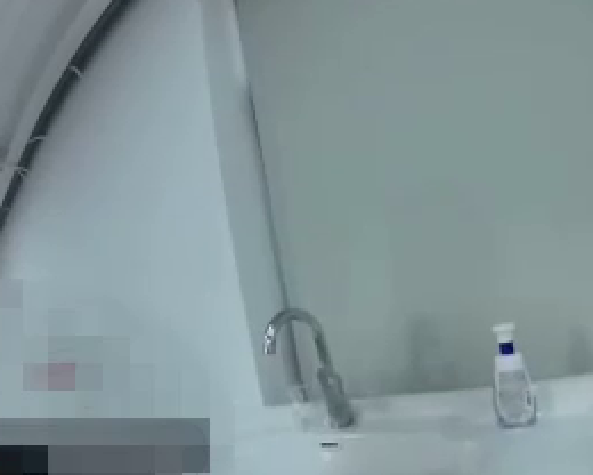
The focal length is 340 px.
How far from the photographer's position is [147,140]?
1268 millimetres

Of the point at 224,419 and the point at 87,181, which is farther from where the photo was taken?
the point at 87,181

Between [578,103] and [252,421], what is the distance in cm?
104.1

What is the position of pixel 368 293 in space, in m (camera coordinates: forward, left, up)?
(0.836, -0.176, -0.132)

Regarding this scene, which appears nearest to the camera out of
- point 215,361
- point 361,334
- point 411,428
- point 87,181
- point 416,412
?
point 411,428

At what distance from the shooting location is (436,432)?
0.46 meters

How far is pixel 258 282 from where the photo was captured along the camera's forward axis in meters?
0.95

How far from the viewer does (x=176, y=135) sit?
115.1 cm

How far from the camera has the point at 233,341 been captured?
890 millimetres

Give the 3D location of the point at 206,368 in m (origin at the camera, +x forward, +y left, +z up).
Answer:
(0.946, 0.271, -0.365)

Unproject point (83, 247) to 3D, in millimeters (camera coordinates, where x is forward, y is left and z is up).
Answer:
(1549, 987, 5)

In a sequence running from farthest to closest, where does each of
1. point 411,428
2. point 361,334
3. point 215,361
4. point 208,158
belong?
point 208,158
point 215,361
point 361,334
point 411,428

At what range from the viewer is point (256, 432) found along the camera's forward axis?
2.272ft

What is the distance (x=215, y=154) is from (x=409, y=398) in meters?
0.82

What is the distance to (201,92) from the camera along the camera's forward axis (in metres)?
1.10

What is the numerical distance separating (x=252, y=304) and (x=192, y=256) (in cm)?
25.6

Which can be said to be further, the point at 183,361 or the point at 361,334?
the point at 183,361

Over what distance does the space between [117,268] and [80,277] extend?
39.6cm

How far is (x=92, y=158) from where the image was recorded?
5.155 feet

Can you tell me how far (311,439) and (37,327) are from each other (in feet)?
4.51

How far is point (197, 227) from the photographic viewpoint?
40.50 inches

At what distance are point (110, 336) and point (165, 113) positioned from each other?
87.4cm
